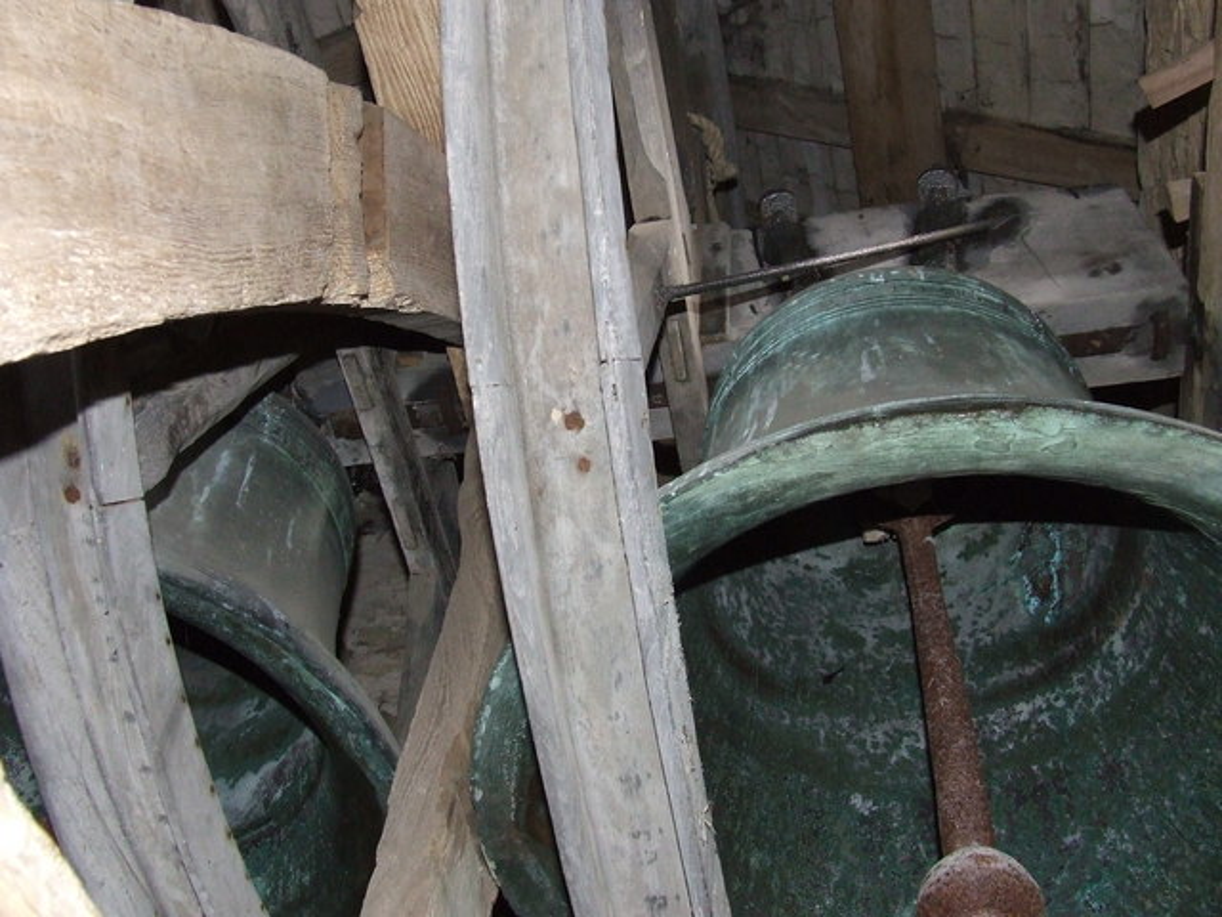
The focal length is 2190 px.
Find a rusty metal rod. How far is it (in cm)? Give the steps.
Location: (829, 258)
Opposite edges: (661, 297), (1009, 220)
Apparent size = sqrt((1009 - 661)^2 + (297 - 220)^2) = 356 px
Real size ≈ 55.0 cm
Distance from the camera = focal length * real size / apparent size = 2190 * 55.0 / 356 = 338.3 cm
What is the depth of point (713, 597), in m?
3.263
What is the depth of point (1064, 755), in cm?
312.5
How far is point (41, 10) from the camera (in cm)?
209.8
